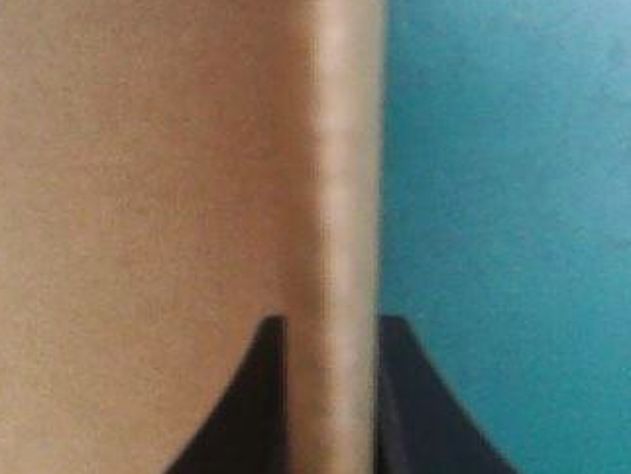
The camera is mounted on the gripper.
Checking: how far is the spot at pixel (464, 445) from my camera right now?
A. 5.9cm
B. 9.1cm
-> B. 9.1cm
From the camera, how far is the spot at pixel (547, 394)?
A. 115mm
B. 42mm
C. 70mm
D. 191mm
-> D. 191mm
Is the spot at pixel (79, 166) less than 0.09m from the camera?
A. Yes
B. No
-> B. No
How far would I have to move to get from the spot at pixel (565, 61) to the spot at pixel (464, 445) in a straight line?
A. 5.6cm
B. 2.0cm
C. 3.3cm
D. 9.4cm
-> D. 9.4cm
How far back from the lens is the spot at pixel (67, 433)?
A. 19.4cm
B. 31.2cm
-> A. 19.4cm
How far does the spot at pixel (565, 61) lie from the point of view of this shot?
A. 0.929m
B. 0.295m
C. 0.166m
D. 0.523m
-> C. 0.166m
